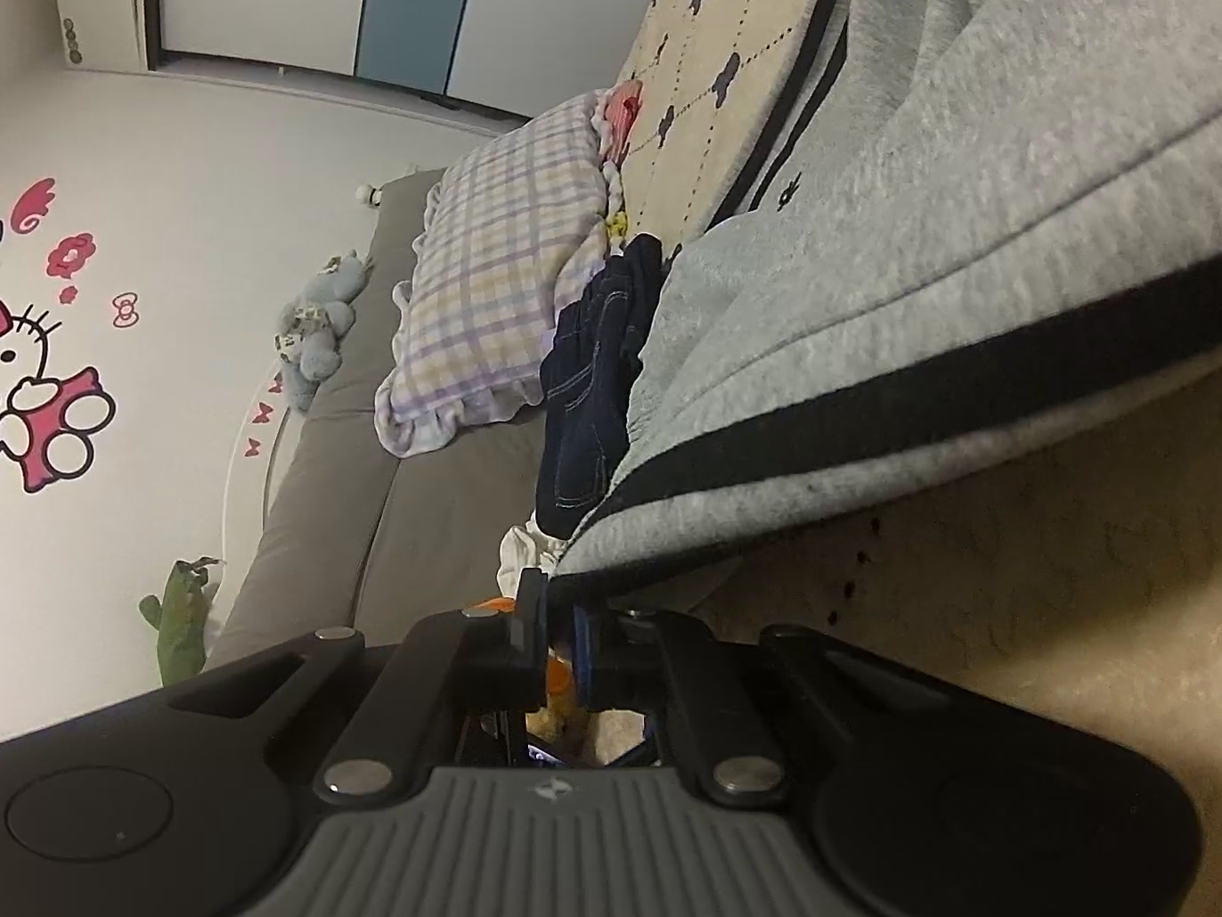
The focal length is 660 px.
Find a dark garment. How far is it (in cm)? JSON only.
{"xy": [579, 471], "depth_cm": 56.1}
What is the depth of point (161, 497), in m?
1.037
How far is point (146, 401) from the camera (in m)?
1.132
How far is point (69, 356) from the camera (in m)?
1.132
